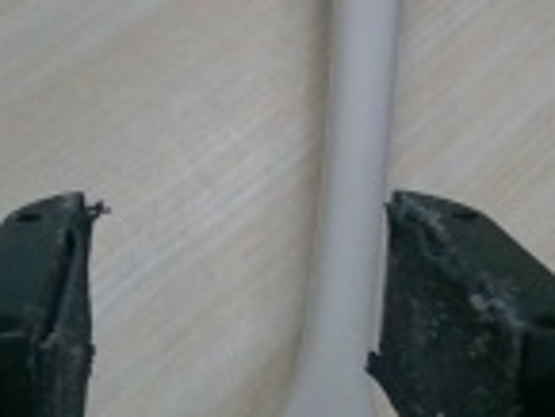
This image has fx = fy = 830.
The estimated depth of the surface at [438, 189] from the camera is 7.7 in.
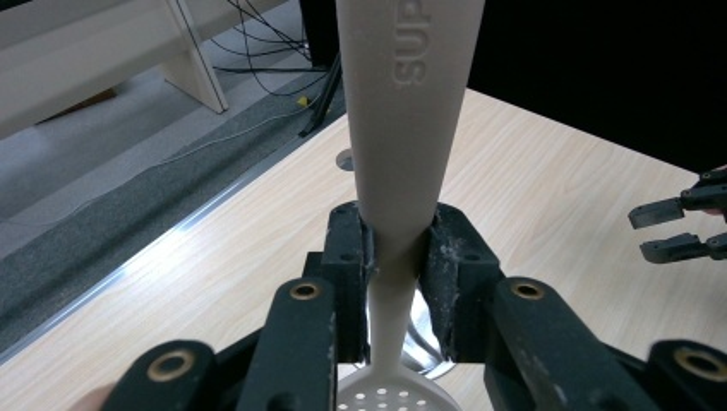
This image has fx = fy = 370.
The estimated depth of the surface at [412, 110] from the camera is 2.6 in.
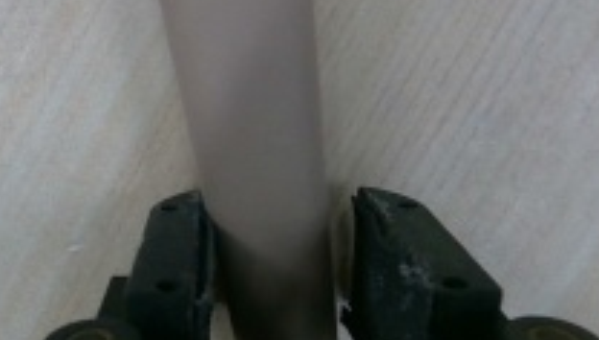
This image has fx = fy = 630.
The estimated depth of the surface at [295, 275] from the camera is 3.4 in.
